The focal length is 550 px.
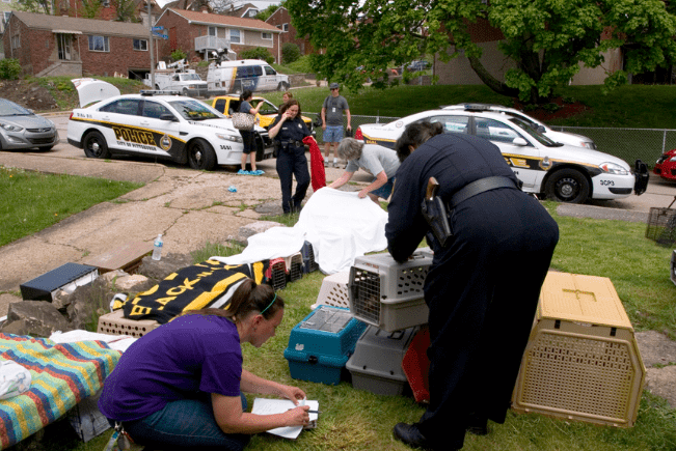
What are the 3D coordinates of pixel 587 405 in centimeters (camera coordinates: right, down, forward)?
(143, 104, 319)

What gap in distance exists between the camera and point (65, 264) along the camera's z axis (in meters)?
5.44

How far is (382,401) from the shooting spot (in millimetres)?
3446

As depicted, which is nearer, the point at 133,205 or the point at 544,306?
the point at 544,306

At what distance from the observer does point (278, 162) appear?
7771 millimetres

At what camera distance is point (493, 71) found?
84.6 feet

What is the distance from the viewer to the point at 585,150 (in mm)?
10206

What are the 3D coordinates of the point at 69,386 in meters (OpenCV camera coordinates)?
(-1.44, 0.86, 2.91)

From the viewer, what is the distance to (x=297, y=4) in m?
19.4

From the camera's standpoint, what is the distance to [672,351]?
13.7 feet

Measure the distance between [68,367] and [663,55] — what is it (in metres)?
16.2

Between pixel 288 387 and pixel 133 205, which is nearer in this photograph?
pixel 288 387

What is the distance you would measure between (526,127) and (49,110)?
29.9 meters

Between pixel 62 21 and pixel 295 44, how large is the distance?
21.6m

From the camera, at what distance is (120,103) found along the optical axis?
12.0m

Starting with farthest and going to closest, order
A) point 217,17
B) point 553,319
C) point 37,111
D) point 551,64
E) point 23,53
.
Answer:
point 217,17 → point 23,53 → point 37,111 → point 551,64 → point 553,319

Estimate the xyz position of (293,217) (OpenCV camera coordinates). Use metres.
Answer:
(-0.62, -0.12, 7.63)

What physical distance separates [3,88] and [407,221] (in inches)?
1578

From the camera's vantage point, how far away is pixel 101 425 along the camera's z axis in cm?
321

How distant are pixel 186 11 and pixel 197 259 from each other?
4653cm

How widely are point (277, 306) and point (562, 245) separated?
16.8 ft

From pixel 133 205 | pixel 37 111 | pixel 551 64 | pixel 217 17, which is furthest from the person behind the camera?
pixel 217 17
